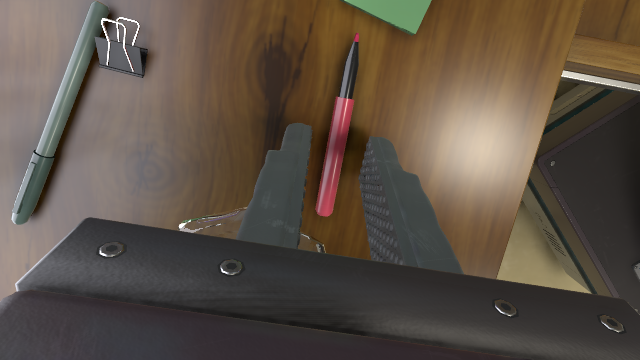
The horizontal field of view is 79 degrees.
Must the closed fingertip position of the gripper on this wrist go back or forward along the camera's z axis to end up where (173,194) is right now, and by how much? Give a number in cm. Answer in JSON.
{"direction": "forward", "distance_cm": 2.2}

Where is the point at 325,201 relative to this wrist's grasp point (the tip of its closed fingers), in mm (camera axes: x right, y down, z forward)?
(-5, 24, 14)

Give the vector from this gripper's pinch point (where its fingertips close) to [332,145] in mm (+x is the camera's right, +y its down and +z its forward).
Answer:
(-1, -5, 7)

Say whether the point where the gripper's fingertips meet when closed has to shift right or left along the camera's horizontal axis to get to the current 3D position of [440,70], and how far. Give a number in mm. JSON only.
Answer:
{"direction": "right", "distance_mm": 52}

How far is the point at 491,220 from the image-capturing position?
0.211 m

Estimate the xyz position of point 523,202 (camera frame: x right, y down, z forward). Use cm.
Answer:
(52.7, 5.8, 100.3)

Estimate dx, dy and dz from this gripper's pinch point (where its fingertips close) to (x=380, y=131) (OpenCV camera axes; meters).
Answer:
(0.023, -0.012, 0.014)

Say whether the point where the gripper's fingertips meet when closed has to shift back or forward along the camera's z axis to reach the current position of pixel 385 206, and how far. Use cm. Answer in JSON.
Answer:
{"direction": "back", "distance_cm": 5.8}

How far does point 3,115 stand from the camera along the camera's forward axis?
0.197m

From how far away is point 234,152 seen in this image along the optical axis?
0.202 metres

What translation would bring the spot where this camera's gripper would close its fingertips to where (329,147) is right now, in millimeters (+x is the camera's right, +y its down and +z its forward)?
(-3, -4, 8)

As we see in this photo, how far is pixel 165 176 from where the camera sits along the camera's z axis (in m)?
0.205

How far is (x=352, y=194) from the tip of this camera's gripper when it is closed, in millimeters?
31

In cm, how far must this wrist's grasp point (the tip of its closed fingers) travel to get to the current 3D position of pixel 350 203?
3.5

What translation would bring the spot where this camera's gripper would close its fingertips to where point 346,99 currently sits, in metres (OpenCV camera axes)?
(0.005, -0.026, 0.001)

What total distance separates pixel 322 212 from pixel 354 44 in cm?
8.4

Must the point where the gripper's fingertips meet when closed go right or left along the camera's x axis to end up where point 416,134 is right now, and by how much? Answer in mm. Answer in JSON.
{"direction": "right", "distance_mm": 42}

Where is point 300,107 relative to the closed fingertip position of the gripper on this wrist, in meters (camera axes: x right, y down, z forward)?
(-0.018, -0.024, 0.011)
